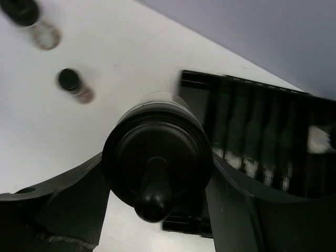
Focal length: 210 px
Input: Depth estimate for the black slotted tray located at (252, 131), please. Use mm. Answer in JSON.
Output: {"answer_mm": 460}
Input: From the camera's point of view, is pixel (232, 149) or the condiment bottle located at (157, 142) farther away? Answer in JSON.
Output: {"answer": "pixel (232, 149)"}
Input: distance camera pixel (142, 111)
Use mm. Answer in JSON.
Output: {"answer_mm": 109}
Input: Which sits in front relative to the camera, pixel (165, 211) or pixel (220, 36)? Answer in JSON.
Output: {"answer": "pixel (165, 211)"}
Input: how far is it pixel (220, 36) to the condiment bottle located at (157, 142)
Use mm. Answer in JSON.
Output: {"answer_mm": 465}
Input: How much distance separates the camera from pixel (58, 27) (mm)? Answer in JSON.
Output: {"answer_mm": 458}
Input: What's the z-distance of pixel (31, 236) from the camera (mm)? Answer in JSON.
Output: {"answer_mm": 60}
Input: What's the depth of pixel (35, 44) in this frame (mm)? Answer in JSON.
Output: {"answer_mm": 448}
